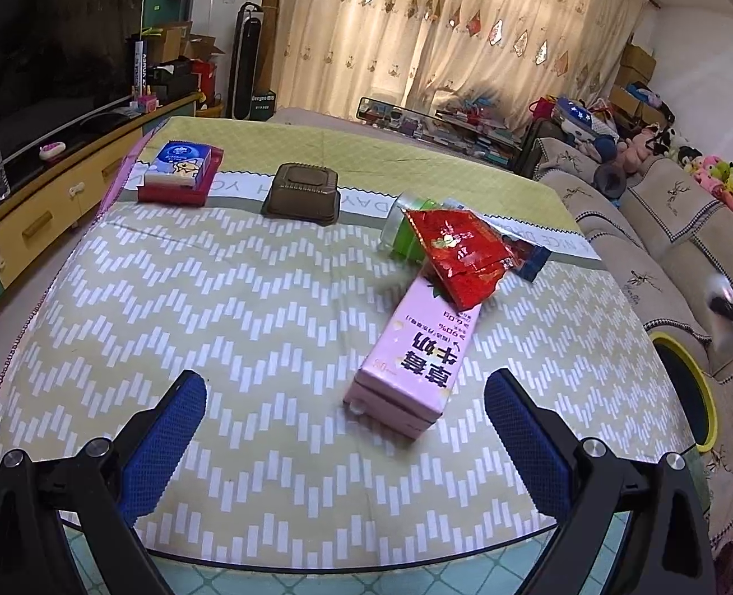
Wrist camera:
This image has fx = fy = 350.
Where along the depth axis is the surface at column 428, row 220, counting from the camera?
roughly 0.247 meters
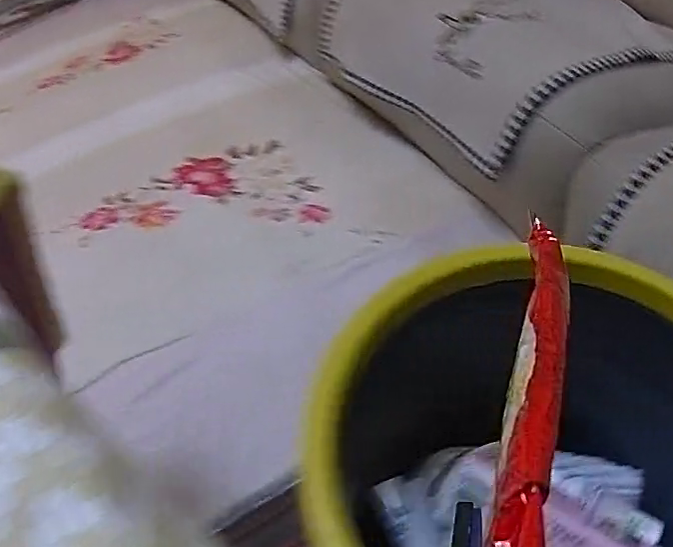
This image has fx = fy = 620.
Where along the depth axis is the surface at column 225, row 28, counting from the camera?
roughly 1.633 meters
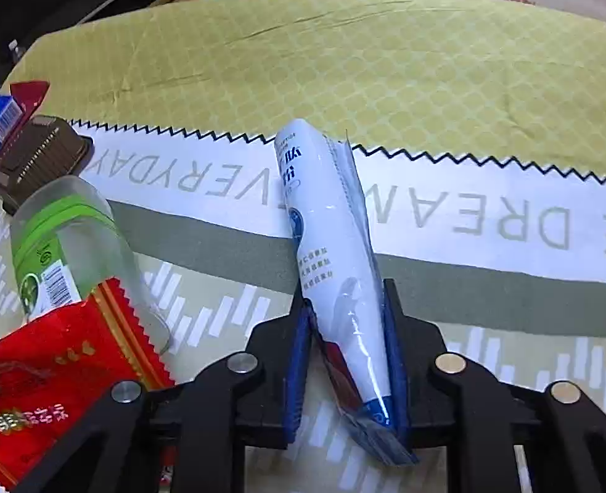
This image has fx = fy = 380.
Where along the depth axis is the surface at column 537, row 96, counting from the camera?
roughly 0.150 meters
